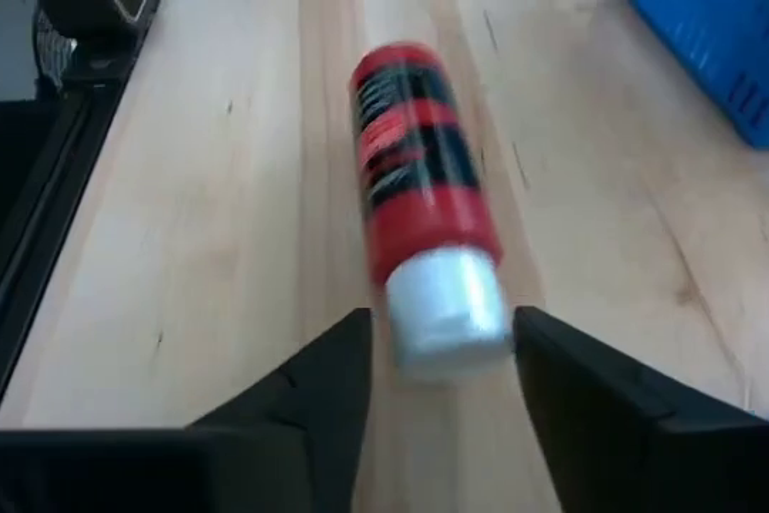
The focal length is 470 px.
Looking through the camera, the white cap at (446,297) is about 9 centimeters away.
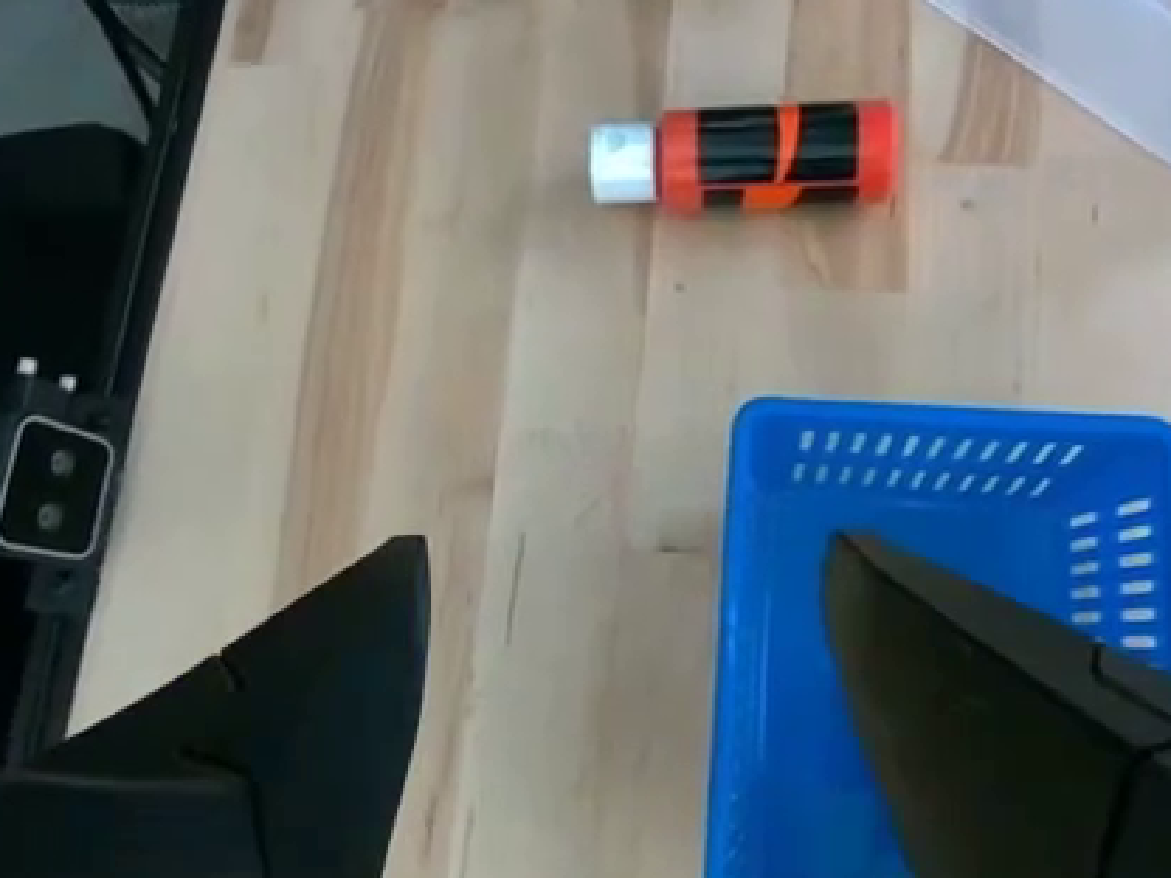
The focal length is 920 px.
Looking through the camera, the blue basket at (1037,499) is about 27 centimeters away.
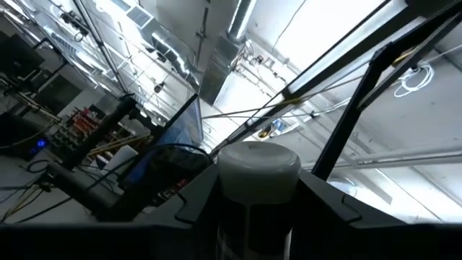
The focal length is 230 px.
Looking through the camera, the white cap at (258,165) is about 8 centimeters away.
